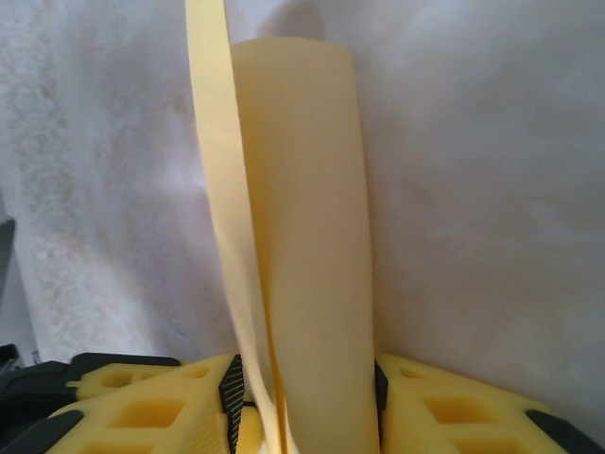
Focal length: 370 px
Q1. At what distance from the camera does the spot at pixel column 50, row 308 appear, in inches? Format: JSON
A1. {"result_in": 15.4}

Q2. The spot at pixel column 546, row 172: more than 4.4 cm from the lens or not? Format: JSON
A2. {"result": true}

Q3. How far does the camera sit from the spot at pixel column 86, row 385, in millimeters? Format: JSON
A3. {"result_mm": 127}

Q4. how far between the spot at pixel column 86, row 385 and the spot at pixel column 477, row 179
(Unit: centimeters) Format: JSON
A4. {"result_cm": 13.7}

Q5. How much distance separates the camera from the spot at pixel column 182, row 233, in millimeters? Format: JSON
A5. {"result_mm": 154}

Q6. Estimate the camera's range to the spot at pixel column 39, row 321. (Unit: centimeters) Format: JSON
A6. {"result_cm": 46.3}

